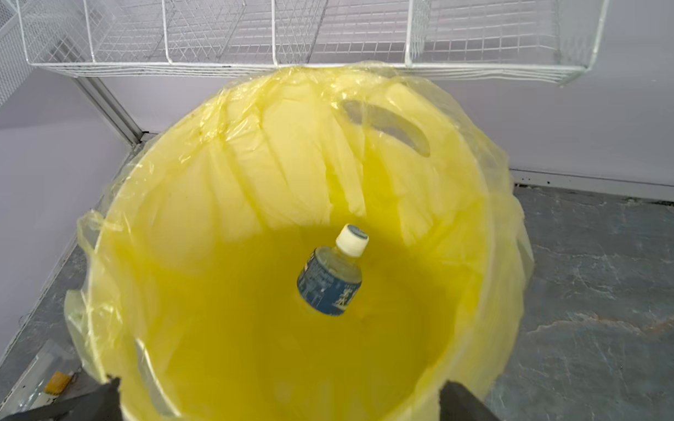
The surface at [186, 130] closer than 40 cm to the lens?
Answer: Yes.
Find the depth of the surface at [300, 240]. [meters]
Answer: 0.47 m.
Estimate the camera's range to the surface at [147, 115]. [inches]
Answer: 29 in.
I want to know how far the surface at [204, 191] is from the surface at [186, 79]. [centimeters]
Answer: 36 cm.
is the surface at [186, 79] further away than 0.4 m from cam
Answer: Yes.
